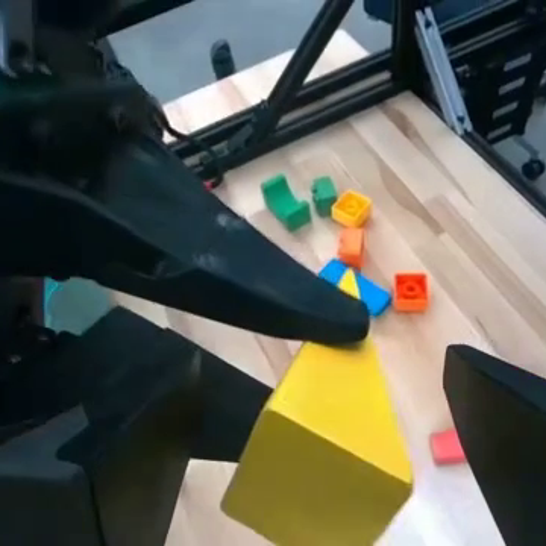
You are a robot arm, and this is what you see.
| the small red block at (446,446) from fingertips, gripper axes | Right by 12.6 cm, down by 21.3 cm, forward by 23.6 cm. |
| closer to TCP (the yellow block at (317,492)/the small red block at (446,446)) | The yellow block. |
